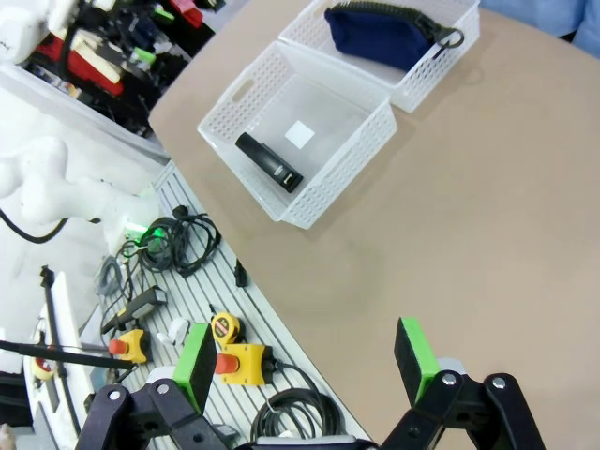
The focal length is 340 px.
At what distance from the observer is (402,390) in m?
0.346

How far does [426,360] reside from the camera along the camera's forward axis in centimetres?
10.1

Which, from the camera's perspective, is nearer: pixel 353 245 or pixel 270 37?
pixel 353 245

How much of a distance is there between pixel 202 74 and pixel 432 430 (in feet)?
2.950

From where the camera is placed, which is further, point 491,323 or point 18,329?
point 18,329

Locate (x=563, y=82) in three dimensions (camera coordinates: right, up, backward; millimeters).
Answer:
(360, 202, -331)

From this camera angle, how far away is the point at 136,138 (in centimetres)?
204.3

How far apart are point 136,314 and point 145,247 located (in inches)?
7.03

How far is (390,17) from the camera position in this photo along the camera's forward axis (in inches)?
15.73

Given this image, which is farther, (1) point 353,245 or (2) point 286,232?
(2) point 286,232

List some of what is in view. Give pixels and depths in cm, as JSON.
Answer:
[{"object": "small white label", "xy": [300, 134], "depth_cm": 54.0}]

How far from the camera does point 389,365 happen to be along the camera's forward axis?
1.193 ft

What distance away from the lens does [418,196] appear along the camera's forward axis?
0.407 metres

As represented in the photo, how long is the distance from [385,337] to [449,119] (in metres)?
0.295

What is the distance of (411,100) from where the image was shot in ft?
1.382

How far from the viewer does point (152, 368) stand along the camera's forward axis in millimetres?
750

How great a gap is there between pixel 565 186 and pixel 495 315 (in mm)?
174

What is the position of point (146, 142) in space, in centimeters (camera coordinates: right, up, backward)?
(-104.7, 60.9, -211.8)
